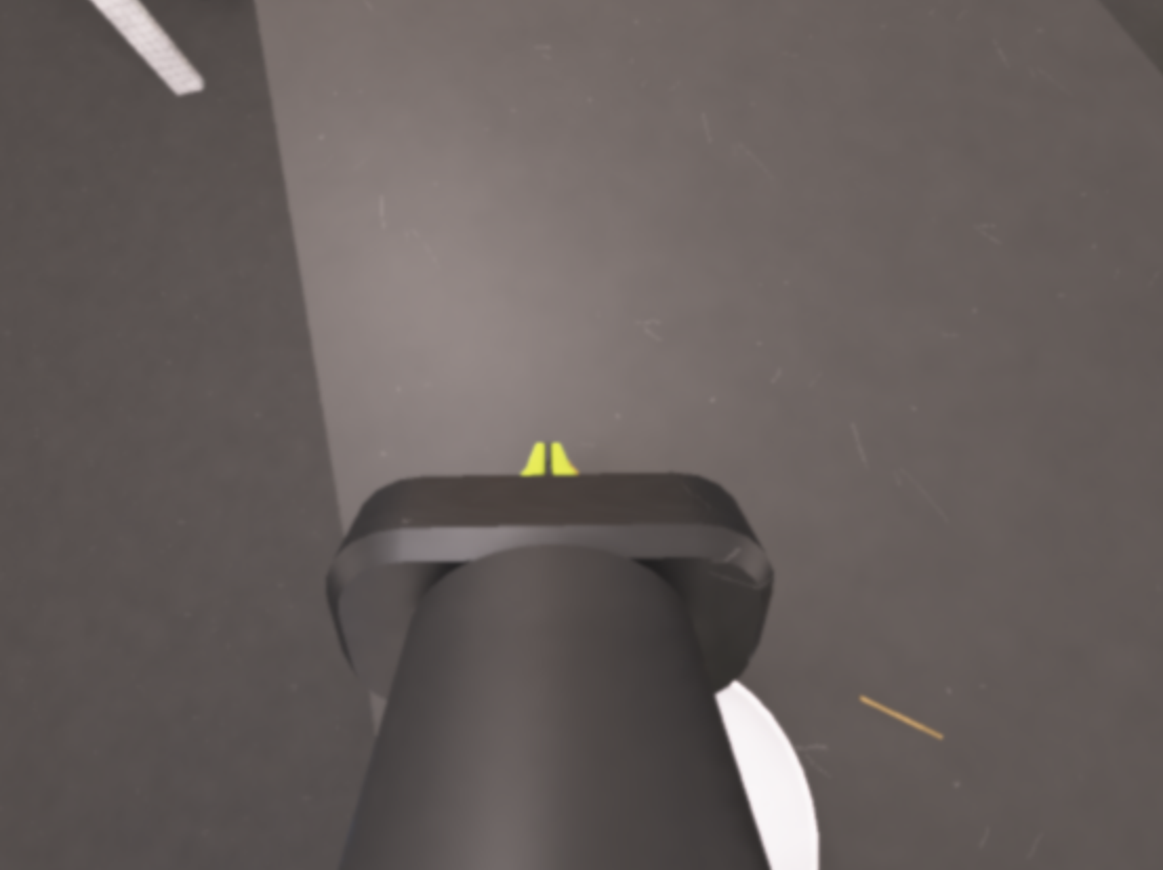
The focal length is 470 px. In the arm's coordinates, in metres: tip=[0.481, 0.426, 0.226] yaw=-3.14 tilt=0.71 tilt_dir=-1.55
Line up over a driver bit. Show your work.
Driver bit: pixel (899, 715)
Going straight down, the gripper lands at: (551, 486)
Offset right in the picture ≈ 0.275 m
Offset up in the picture ≈ -0.180 m
Picture right, in the arm's axes = (cos(yaw), sin(yaw)) = (cos(-3.14), sin(-3.14)) = (-1.000, -0.002)
Picture up, in the arm's axes = (-sin(yaw), cos(yaw)) = (0.002, -1.000)
Move = offset right * picture right + offset up * picture up = 0.275 * (-1.000, -0.002) + (-0.180) * (0.002, -1.000) = (-0.275, 0.179) m
New position = tip + move = (0.481, 0.426) + (-0.275, 0.179) = (0.206, 0.605) m
Distance to move = sqrt((-0.275)^2 + 0.179^2) = 0.328 m
Lined up already (within 0.02 m)? 0.328 >= 0.02, so no
